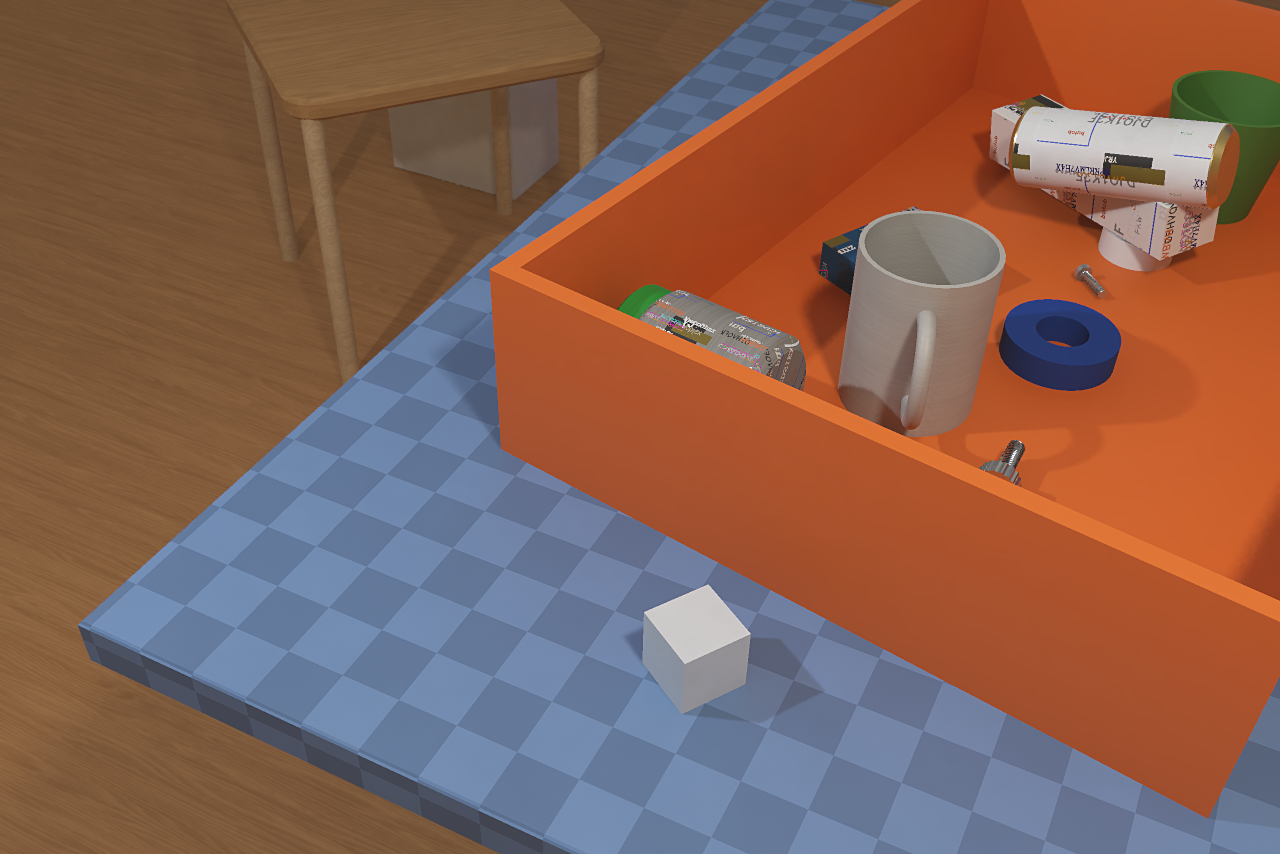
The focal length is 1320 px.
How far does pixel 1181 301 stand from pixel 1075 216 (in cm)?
11.5

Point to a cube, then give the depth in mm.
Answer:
(695, 648), 591 mm

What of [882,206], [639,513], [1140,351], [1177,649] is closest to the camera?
[1177,649]

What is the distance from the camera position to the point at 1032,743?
597 mm

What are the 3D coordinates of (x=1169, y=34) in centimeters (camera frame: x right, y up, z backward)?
(39.6, 29.4, -99.1)

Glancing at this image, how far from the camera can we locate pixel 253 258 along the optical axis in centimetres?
220.3

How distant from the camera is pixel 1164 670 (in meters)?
0.54

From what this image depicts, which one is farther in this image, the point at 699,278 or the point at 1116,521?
the point at 699,278

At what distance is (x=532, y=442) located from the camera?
0.72m

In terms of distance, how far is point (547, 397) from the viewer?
69.6 centimetres

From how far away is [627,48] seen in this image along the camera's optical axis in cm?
287.0

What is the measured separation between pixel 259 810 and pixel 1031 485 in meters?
0.98

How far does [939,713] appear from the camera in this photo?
609 mm

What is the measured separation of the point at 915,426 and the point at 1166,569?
21.4cm

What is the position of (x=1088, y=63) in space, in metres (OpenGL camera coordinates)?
(0.352, 0.285, -1.039)

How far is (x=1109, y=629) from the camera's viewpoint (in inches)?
21.54

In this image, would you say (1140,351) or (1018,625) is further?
(1140,351)

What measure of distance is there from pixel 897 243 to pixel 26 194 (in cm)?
203.7
